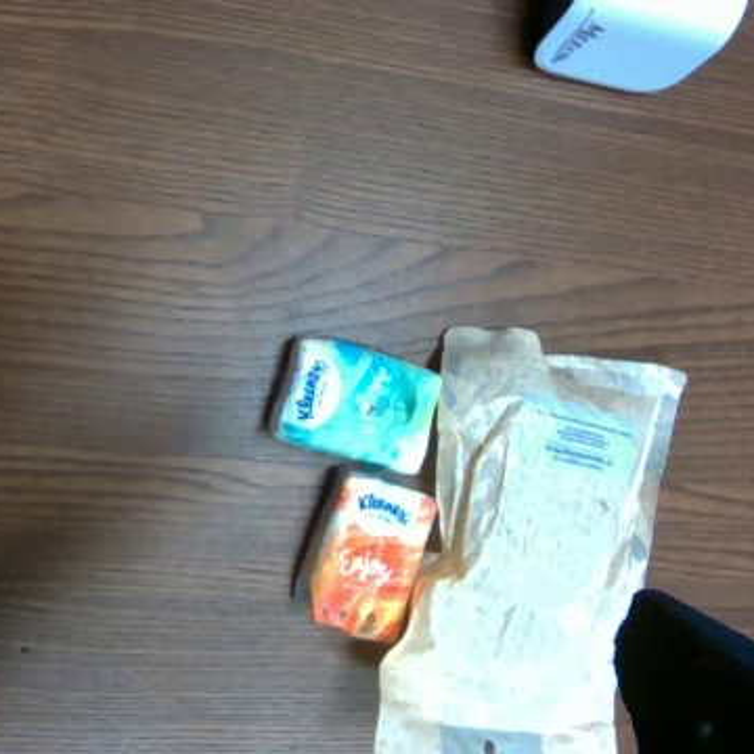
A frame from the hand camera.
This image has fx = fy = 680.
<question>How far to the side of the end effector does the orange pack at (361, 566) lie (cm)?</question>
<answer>right by 3.3 centimetres</answer>
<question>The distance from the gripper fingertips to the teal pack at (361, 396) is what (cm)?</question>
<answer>approximately 23.6 centimetres</answer>
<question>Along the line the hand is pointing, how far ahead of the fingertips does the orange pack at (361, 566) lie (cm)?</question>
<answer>approximately 18.7 centimetres</answer>
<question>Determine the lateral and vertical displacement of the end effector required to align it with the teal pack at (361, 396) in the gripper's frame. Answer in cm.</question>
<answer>right by 3.3 centimetres; down by 8.0 centimetres</answer>
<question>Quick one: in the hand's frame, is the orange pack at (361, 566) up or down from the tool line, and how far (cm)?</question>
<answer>down by 15.6 centimetres</answer>
